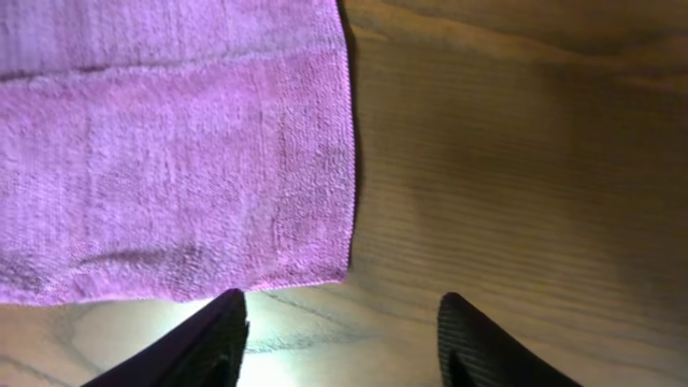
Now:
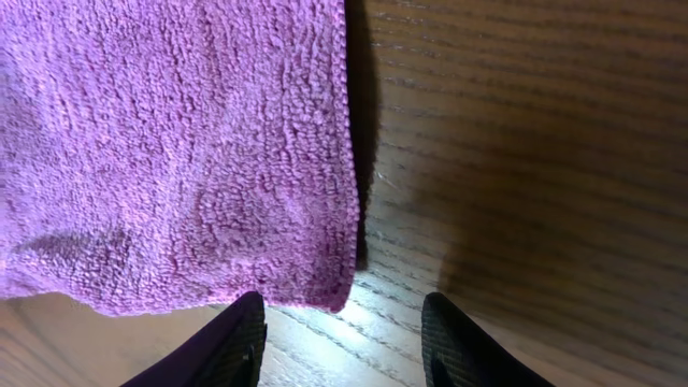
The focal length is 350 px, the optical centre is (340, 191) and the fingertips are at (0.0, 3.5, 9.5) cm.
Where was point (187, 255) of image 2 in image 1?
[260, 253]
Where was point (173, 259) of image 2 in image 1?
[250, 256]
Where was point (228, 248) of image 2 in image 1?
[284, 250]
